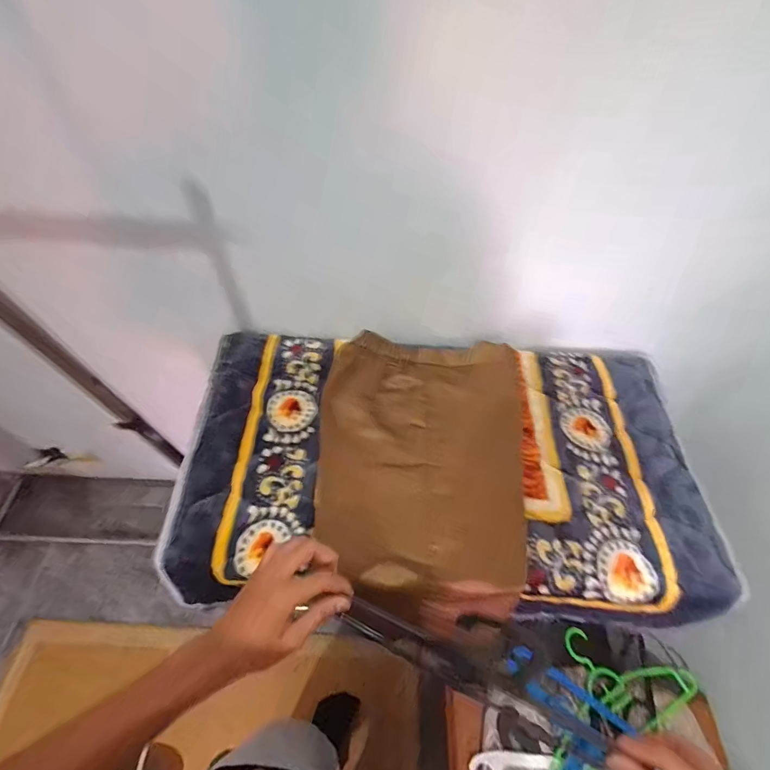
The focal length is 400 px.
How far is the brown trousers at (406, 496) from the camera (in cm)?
60.9
